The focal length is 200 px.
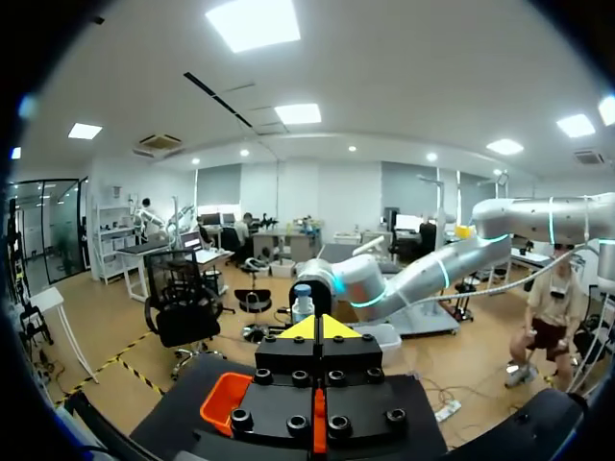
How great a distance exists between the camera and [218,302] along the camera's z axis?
123.7 cm

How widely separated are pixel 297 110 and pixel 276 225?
293.5 cm

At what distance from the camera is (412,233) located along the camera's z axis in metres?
4.590

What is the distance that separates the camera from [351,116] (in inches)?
104.44

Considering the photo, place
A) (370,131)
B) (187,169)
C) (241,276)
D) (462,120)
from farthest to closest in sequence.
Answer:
(187,169) > (241,276) > (370,131) > (462,120)

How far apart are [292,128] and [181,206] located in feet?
12.951

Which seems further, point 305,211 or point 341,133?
point 305,211

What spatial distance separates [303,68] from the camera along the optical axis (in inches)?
57.85

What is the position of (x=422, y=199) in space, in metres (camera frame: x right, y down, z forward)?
(2.817, -1.099, 4.873)

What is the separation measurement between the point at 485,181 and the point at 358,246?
15.203 feet

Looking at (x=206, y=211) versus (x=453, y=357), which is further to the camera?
(x=206, y=211)

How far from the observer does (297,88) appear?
1.870 metres

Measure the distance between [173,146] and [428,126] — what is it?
4.687m

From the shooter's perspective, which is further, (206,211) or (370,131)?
(206,211)

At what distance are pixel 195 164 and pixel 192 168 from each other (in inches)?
21.03

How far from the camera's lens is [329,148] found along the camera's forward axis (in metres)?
3.963

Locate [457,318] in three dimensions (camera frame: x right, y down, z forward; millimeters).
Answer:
(1689, 937, 1890)

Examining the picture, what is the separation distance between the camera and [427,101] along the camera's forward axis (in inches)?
71.99

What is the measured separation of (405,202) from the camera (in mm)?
4922

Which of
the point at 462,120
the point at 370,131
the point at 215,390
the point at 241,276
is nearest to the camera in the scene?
the point at 215,390

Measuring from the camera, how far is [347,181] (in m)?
4.902

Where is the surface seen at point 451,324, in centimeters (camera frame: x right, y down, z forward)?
(144.0, 90.1, 171.1)

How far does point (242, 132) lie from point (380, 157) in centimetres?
313.3
